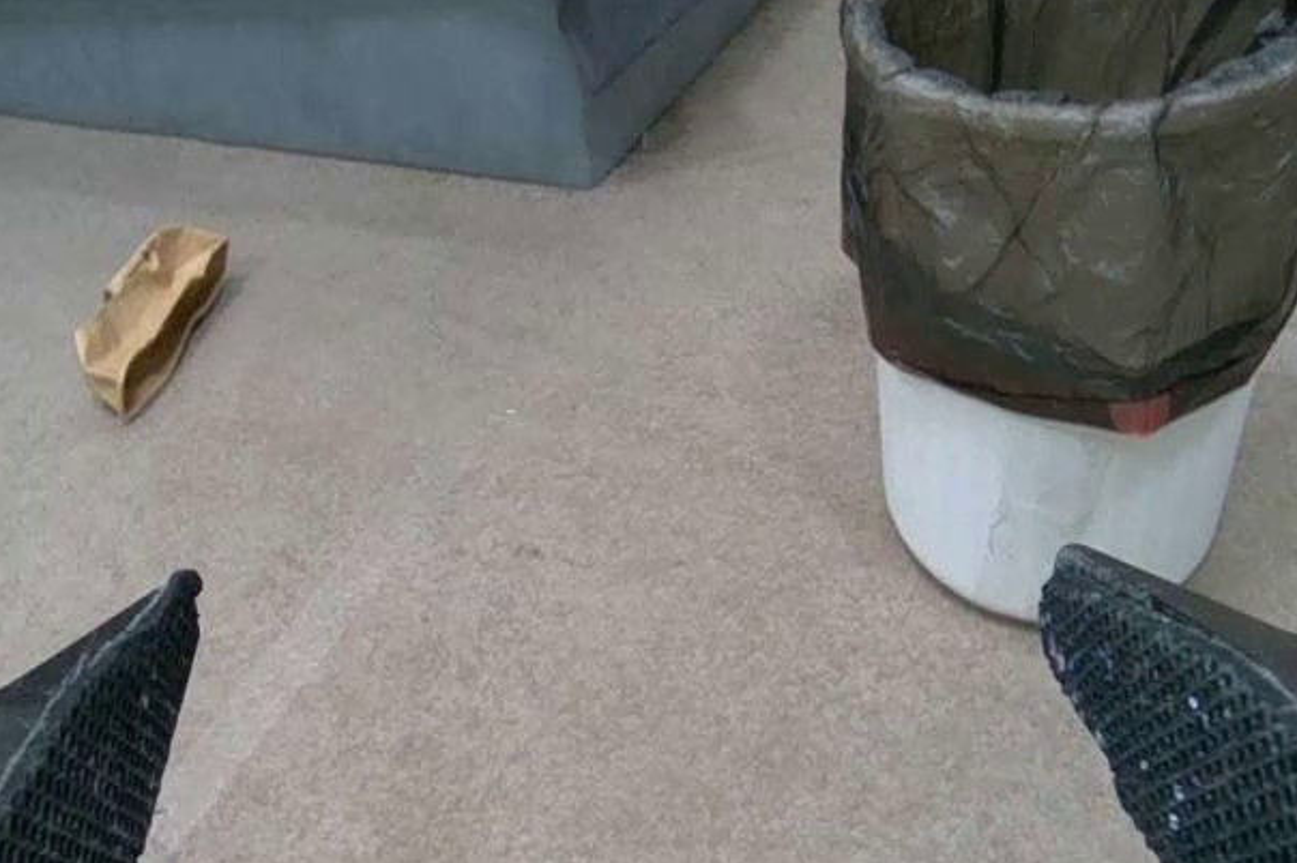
the trash bin vs the paper bag, which is further away Answer: The paper bag.
How long is the paper bag from one end to the other? In cm, please. No need to be exact. Write numbers in words. Answer: Nineteen centimetres.
What's the as-the-crow-flies distance from the trash bin to the paper bag? In cm, please. No need to be exact. Write numbers in words. Answer: Eighty-five centimetres.
